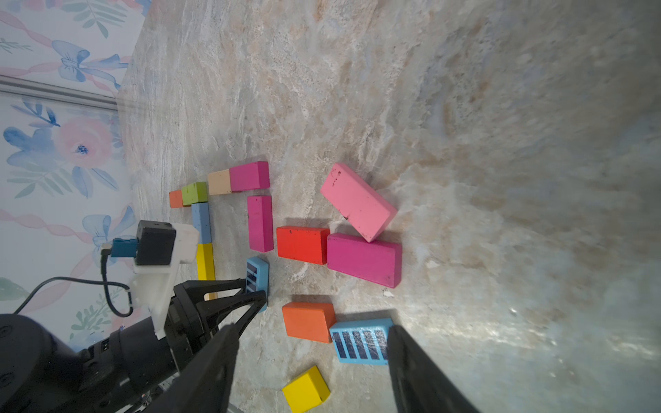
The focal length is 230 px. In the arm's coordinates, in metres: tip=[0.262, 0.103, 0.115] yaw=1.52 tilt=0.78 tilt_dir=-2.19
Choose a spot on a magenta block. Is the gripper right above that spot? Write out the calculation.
Magenta block: at (370, 261)
Going straight down, the gripper lands at: (406, 269)
Error right in the image ≈ -0.024 m
Error up in the image ≈ 0.004 m
Image right, in the arm's axes = (cos(yaw), sin(yaw)) = (cos(1.52), sin(1.52)) = (0.051, 0.999)
Image up, in the arm's axes = (-sin(yaw), cos(yaw)) = (-0.999, 0.051)
Move = error right × image right + error up × image up = -0.024 × (0.051, 0.999) + 0.004 × (-0.999, 0.051) = (-0.005, -0.024) m
New position = tip + move = (0.262, 0.103) + (-0.005, -0.024) = (0.257, 0.079) m
Length of the move = √((-0.005)² + (-0.024)²) = 0.025 m
Lined up (within 0.02 m)? 0.025 ≥ 0.02, so no
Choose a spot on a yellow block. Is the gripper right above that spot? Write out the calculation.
Yellow block: at (306, 392)
Going straight down, the gripper lands at: (406, 269)
Error right in the image ≈ -0.095 m
Error up in the image ≈ -0.141 m
Image right, in the arm's axes = (cos(yaw), sin(yaw)) = (cos(1.52), sin(1.52)) = (0.051, 0.999)
Image up, in the arm's axes = (-sin(yaw), cos(yaw)) = (-0.999, 0.051)
Move = error right × image right + error up × image up = -0.095 × (0.051, 0.999) + (-0.141) × (-0.999, 0.051) = (0.136, -0.102) m
New position = tip + move = (0.262, 0.103) + (0.136, -0.102) = (0.398, 0.001) m
Length of the move = √(0.136² + (-0.102)²) = 0.170 m
Lined up (within 0.02 m)? 0.170 ≥ 0.02, so no
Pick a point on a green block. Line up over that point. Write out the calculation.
Green block: at (193, 192)
Going straight down, the gripper lands at: (406, 269)
Error right in the image ≈ -0.329 m
Error up in the image ≈ 0.048 m
Image right, in the arm's axes = (cos(yaw), sin(yaw)) = (cos(1.52), sin(1.52)) = (0.051, 0.999)
Image up, in the arm's axes = (-sin(yaw), cos(yaw)) = (-0.999, 0.051)
Move = error right × image right + error up × image up = -0.329 × (0.051, 0.999) + 0.048 × (-0.999, 0.051) = (-0.065, -0.326) m
New position = tip + move = (0.262, 0.103) + (-0.065, -0.326) = (0.197, -0.223) m
Length of the move = √((-0.065)² + (-0.326)²) = 0.332 m
Lined up before moving (within 0.02 m)? 0.332 ≥ 0.02, so no
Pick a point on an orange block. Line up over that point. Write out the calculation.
Orange block: at (308, 317)
Going straight down, the gripper lands at: (406, 269)
Error right in the image ≈ -0.090 m
Error up in the image ≈ -0.063 m
Image right, in the arm's axes = (cos(yaw), sin(yaw)) = (cos(1.52), sin(1.52)) = (0.051, 0.999)
Image up, in the arm's axes = (-sin(yaw), cos(yaw)) = (-0.999, 0.051)
Move = error right × image right + error up × image up = -0.090 × (0.051, 0.999) + (-0.063) × (-0.999, 0.051) = (0.058, -0.093) m
New position = tip + move = (0.262, 0.103) + (0.058, -0.093) = (0.320, 0.010) m
Length of the move = √(0.058² + (-0.093)²) = 0.110 m
Lined up before moving (within 0.02 m)? 0.110 ≥ 0.02, so no
